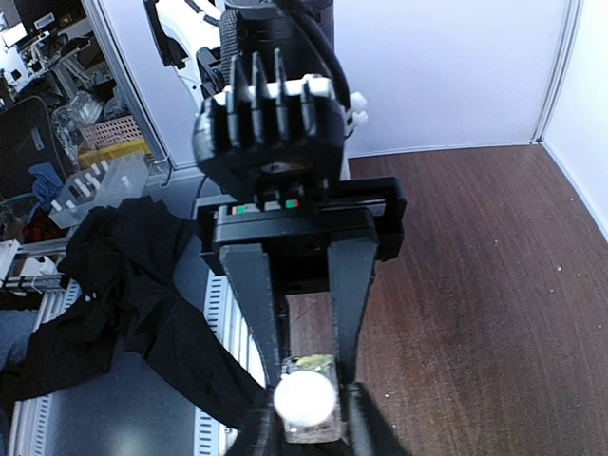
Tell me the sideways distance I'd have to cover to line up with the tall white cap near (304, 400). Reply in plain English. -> The TCP must translate sideways to align with the tall white cap near (304, 400), by 0.3 cm to the left.
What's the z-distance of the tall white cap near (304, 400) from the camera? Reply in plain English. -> From the viewpoint of this photo, the tall white cap near (304, 400) is 7.5 cm away.
